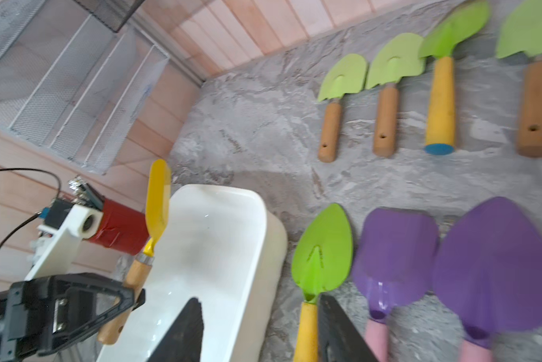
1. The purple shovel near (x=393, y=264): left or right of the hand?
right
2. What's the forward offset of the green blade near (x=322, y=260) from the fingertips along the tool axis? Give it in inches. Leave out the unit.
5.8
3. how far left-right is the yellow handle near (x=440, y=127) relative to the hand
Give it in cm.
right: 17.5
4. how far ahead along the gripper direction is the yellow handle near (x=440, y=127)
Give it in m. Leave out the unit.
0.188
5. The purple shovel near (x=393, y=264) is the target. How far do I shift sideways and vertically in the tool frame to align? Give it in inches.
right: 4.6 and down: 3.8
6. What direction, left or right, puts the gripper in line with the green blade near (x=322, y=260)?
right
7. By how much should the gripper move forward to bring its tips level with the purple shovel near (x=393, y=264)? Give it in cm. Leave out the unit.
11.4
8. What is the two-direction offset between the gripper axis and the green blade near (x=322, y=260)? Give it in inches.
right: 2.4 and down: 5.0
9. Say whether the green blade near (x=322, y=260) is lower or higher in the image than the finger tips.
higher
